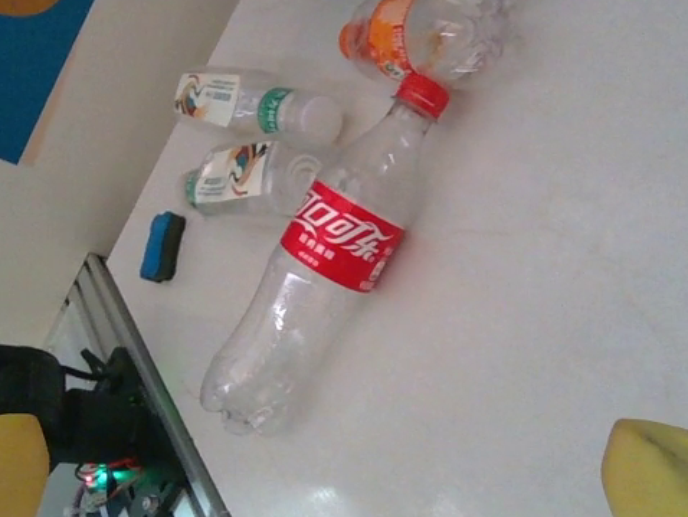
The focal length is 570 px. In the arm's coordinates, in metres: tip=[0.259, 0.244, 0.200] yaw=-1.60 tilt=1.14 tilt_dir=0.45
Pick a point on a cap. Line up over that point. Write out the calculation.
Cap: at (421, 91)
Where the gripper would land: (675, 495)
Gap right in the image ≈ -0.067 m
Gap up in the image ≈ 0.214 m
Image right, in the arm's axes = (cos(yaw), sin(yaw)) = (cos(-1.60), sin(-1.60)) = (-0.029, -1.000)
Image up, in the arm's axes = (-sin(yaw), cos(yaw)) = (1.000, -0.029)
Move = gap right × image right + gap up × image up = -0.067 × (-0.029, -1.000) + 0.214 × (1.000, -0.029) = (0.216, 0.061) m
New position = tip + move = (0.259, 0.244) + (0.216, 0.061) = (0.475, 0.305) m
Length of the move = √(0.216² + 0.061²) = 0.224 m
Lined up before the move (within 0.02 m)? 0.224 ≥ 0.02, so no
